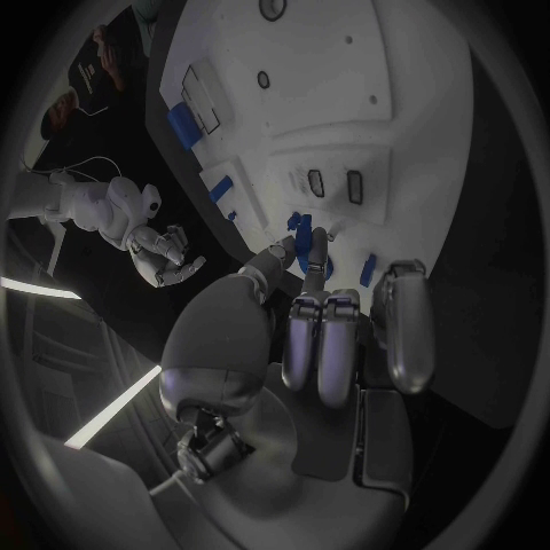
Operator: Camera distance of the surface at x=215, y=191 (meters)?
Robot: 0.206 m
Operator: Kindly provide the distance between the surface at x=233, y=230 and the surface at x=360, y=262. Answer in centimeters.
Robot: 37.5 cm
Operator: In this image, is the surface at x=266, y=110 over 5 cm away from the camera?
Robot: Yes
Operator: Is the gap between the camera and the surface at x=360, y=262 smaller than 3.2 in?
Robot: No
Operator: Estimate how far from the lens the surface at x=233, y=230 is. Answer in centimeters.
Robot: 45.0 cm
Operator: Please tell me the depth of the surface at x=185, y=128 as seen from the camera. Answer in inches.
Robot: 6.8 in
